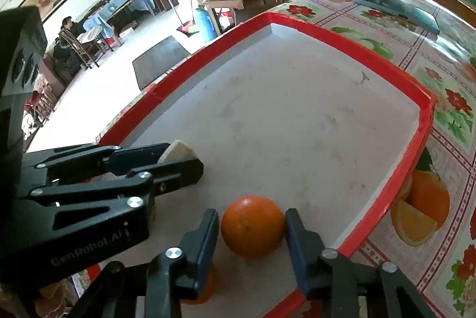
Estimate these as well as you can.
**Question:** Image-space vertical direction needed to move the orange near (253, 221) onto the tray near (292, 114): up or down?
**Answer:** up

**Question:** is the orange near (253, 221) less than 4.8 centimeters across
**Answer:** Yes.

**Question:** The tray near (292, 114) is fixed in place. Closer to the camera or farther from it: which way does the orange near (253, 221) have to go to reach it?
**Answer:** farther

